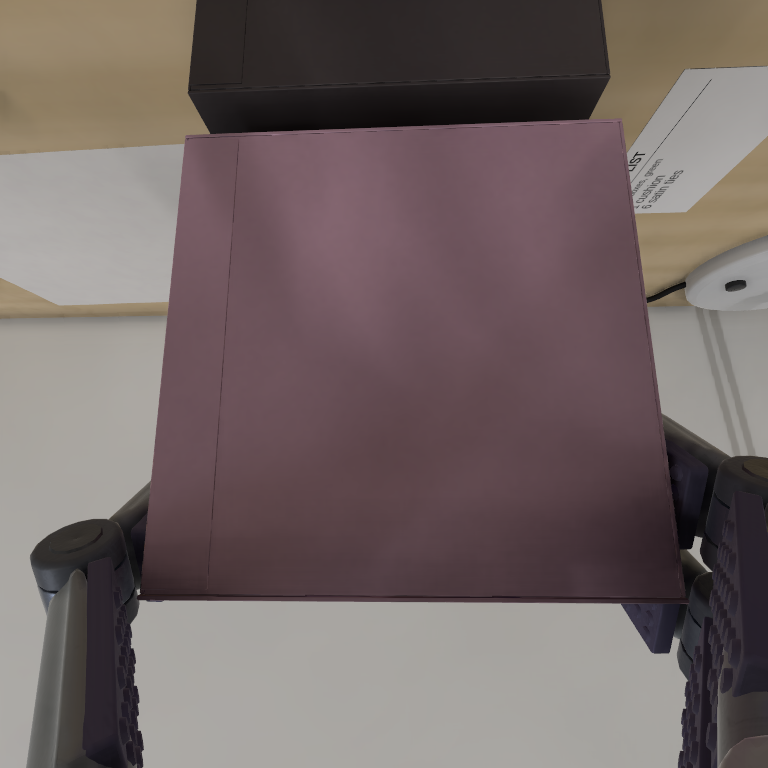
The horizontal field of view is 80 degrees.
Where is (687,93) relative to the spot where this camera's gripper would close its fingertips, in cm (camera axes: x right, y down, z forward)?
(15.3, -17.7, 11.0)

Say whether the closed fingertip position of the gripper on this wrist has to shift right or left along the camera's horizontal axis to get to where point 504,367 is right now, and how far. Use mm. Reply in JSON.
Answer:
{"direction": "right", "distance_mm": 18}

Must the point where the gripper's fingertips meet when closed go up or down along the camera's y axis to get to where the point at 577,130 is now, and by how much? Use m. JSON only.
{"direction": "up", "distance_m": 0.081}

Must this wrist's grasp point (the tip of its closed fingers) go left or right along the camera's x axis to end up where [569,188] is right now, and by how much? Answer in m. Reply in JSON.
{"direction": "right", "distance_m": 0.034}

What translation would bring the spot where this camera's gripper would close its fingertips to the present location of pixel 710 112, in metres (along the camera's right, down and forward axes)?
(0.174, -0.174, 0.123)

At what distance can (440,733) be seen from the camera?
46.4 centimetres

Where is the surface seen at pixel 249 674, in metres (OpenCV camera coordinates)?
(-0.143, 0.308, 0.483)

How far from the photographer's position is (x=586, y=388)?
0.089 metres

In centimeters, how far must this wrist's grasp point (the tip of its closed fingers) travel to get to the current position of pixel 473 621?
43.2

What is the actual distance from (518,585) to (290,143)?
0.340ft

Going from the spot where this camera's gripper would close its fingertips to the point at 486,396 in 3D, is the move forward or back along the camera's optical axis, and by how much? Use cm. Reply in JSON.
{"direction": "back", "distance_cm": 3.9}

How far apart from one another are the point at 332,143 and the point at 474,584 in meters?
0.097

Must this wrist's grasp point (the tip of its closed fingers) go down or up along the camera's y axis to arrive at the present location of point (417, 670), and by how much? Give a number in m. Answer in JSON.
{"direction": "down", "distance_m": 0.275}

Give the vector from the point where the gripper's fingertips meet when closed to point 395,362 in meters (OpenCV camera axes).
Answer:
(-0.004, -0.029, -0.036)

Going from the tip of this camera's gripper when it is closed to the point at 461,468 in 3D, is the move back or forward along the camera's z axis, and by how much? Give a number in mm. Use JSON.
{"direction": "back", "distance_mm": 41}

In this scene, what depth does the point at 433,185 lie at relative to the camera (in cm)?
9.9

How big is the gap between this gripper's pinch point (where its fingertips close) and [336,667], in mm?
450

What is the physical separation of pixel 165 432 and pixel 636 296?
3.87 inches

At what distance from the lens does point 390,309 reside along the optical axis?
94 millimetres

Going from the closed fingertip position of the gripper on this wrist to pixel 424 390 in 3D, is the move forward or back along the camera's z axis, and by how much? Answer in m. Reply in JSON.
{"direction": "back", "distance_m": 0.038}
